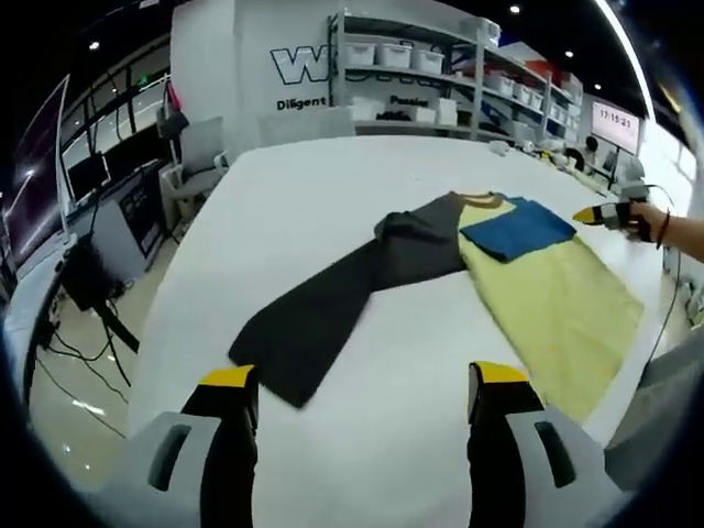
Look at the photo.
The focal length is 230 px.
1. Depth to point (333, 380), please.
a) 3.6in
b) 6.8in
b) 6.8in
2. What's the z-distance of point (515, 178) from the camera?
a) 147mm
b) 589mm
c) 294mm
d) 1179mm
b) 589mm
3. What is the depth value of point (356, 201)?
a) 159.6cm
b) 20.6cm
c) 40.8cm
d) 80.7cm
c) 40.8cm
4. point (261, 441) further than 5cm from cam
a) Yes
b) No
a) Yes
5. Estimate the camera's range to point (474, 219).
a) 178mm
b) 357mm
b) 357mm
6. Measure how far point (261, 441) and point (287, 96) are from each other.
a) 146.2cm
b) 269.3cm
b) 269.3cm
